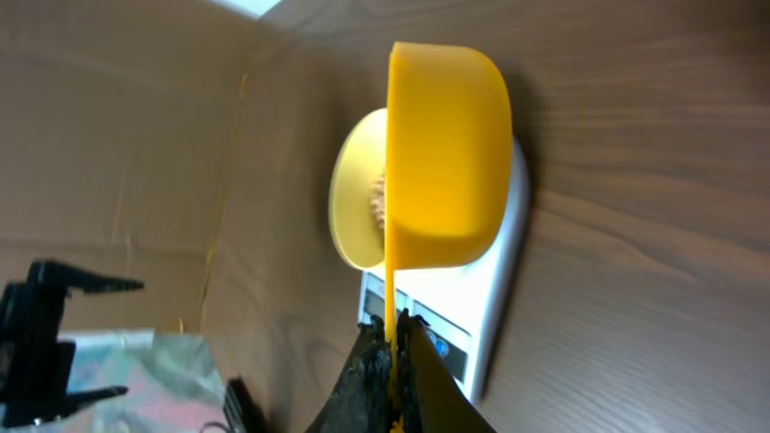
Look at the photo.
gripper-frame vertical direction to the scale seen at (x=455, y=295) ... down
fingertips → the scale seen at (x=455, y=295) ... 20.3 cm
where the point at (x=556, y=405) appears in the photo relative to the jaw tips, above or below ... below
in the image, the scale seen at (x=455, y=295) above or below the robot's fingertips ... above
